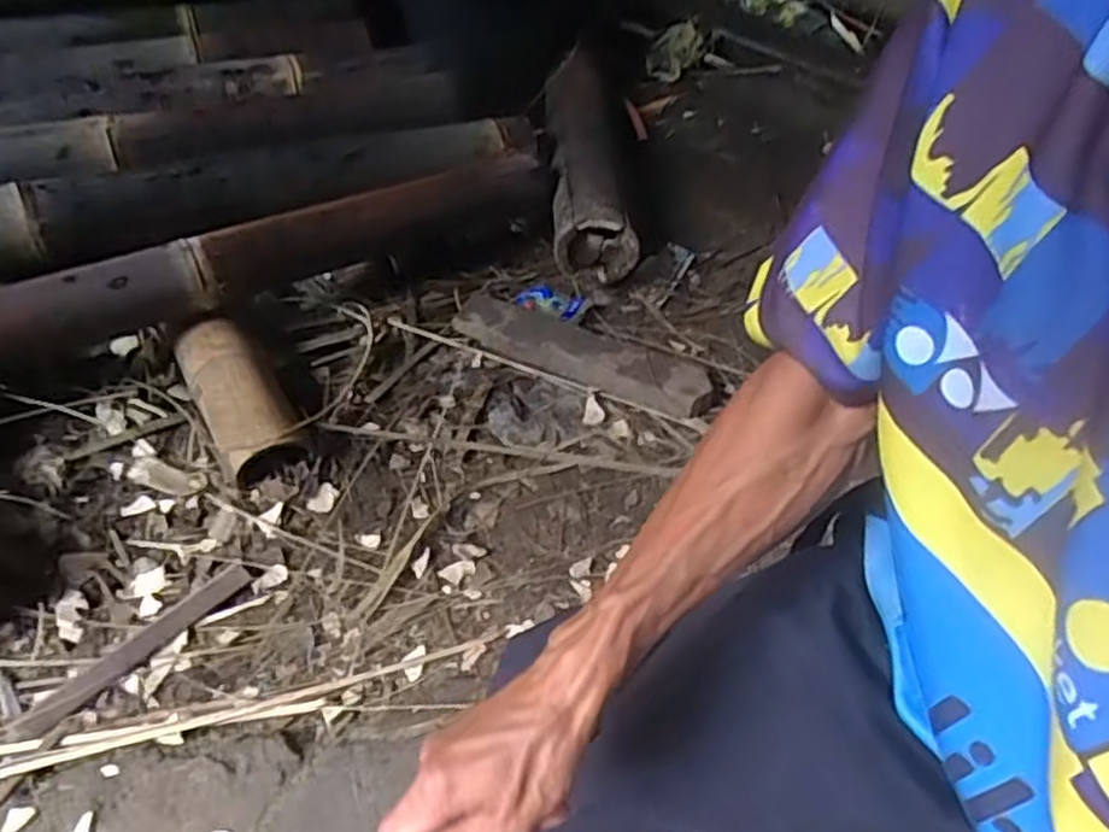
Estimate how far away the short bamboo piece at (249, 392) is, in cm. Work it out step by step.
Edge pixels: (202, 320), (276, 468)
True size ≈ 16.0 cm
Size in pixels = √((276 − 202)² + (468 − 320)²) = 165 px
Focal length ≈ 820 px
Depth = focal length × true size ÷ size in pixels = 820 × 16.0 ÷ 165 = 79.5 cm
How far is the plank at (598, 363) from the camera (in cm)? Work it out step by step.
Edge pixels: (457, 313), (710, 400)
True size ≈ 29.9 cm
Size in pixels = √((710 − 457)² + (400 − 313)²) = 268 px
Depth = focal length × true size ÷ size in pixels = 820 × 29.9 ÷ 268 = 91.5 cm
